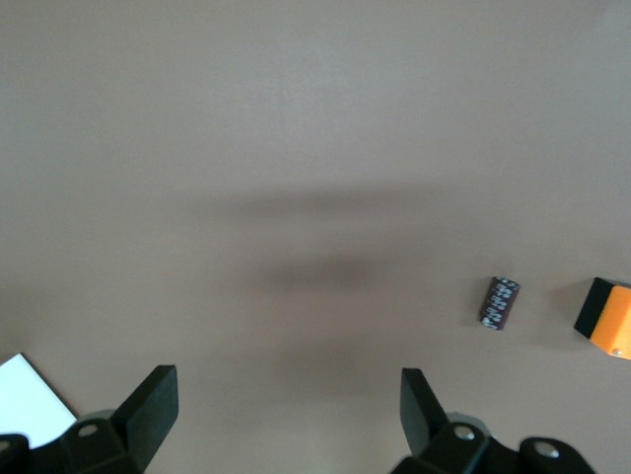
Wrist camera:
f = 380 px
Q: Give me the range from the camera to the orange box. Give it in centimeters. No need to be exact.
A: About 46 centimeters.
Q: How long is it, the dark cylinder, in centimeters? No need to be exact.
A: About 7 centimeters.
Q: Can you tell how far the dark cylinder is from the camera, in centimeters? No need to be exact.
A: About 47 centimeters.
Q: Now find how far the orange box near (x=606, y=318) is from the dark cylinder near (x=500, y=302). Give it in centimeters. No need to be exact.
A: About 13 centimeters.
